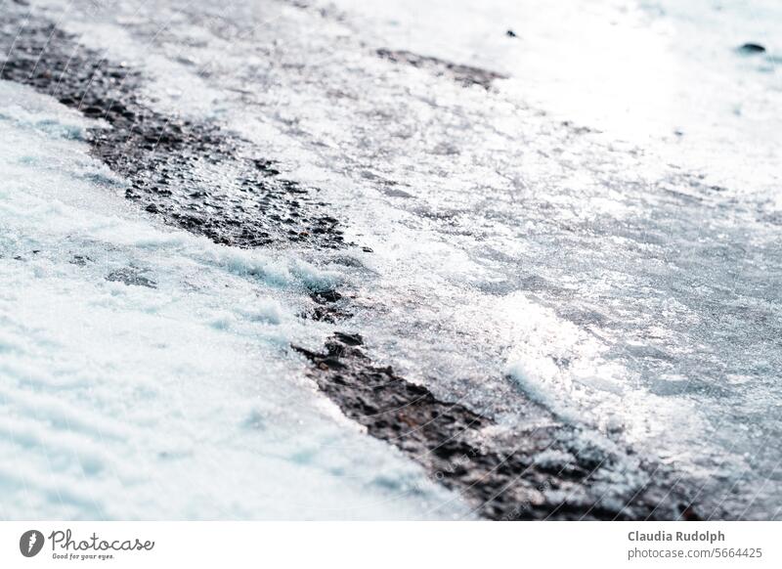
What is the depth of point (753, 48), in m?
6.559
